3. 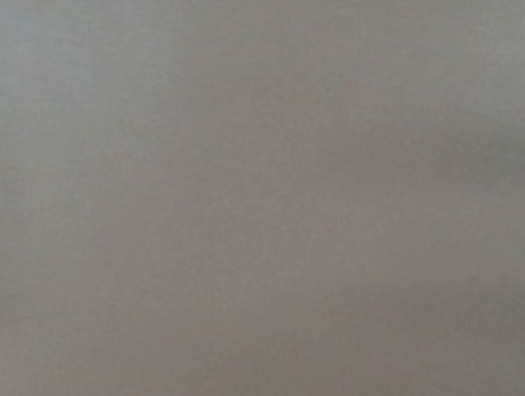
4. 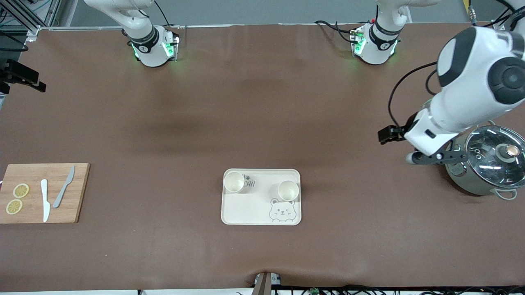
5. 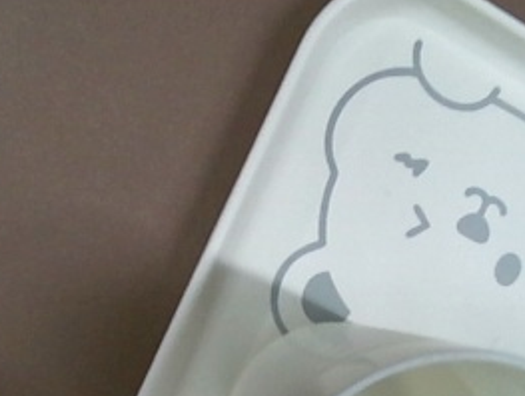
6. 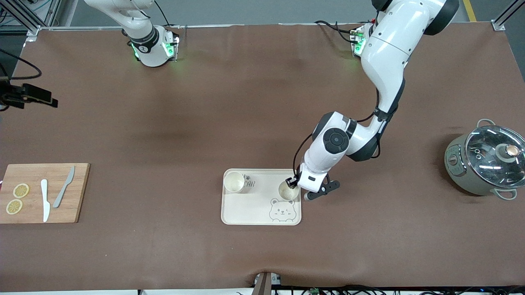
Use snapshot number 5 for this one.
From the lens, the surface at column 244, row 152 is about 20.9 centimeters away.
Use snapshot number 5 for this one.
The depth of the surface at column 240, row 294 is 20.4 centimeters.
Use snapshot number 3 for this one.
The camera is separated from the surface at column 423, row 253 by 48.7 centimeters.
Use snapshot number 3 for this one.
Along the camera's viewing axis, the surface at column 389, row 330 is 49.4 centimeters out.
